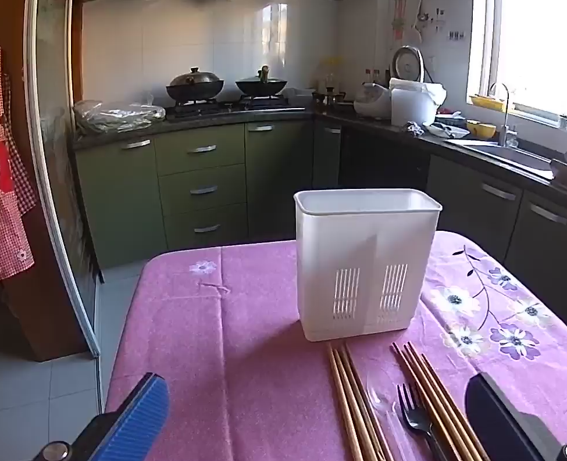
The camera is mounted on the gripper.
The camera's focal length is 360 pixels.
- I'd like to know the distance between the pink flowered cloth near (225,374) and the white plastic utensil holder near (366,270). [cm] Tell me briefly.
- Somewhere around 18 centimetres.
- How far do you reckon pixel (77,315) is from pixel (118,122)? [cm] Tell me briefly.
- Estimated: 95 centimetres.
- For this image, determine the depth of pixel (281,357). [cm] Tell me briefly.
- 37 centimetres or so.
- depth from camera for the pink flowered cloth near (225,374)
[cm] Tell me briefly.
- The pink flowered cloth near (225,374) sits about 35 centimetres away.
